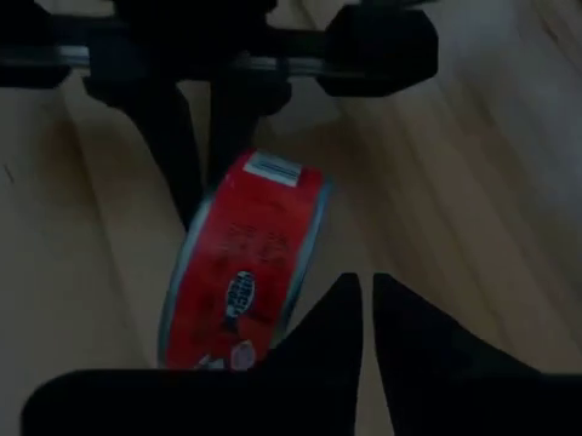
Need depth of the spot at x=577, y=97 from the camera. 0.255 m
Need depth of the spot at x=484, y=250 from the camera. 0.208 m
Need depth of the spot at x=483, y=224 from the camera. 0.214 m
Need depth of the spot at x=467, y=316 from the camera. 0.195 m
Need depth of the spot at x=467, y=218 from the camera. 0.213 m
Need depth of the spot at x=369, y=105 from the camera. 0.229 m
